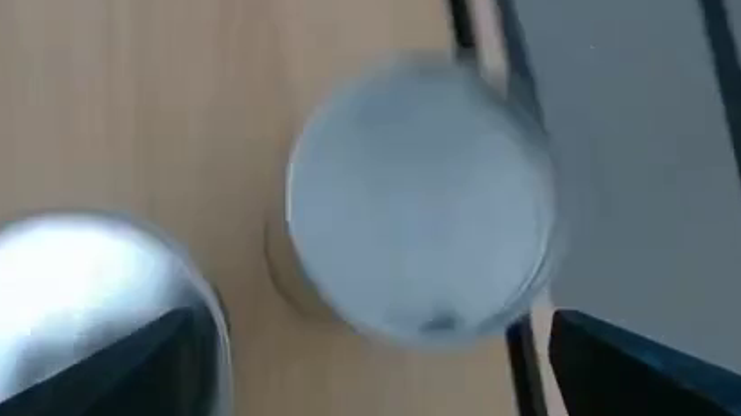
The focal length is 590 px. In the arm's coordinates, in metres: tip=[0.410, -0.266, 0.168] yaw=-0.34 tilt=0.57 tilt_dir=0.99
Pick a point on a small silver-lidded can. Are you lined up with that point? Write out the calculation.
Small silver-lidded can: at (413, 235)
Spot straight below the gripper: (356, 333)
Error right in the image: about 0.014 m
Error up in the image: about 0.023 m
Image right, in the arm's axes = (cos(yaw), sin(yaw)) = (cos(-0.34), sin(-0.34)) = (0.943, -0.333)
Image up, in the arm's axes = (-sin(yaw), cos(yaw)) = (0.333, 0.943)
Move = error right * image right + error up * image up = 0.014 * (0.943, -0.333) + 0.023 * (0.333, 0.943) = (0.021, 0.017) m
Target = tip + move = (0.410, -0.266) + (0.021, 0.017) = (0.431, -0.249) m
Distance to move = sqrt(0.021^2 + 0.017^2) = 0.027 m
Lined up (within 0.02 m)? 0.027 >= 0.02, so no
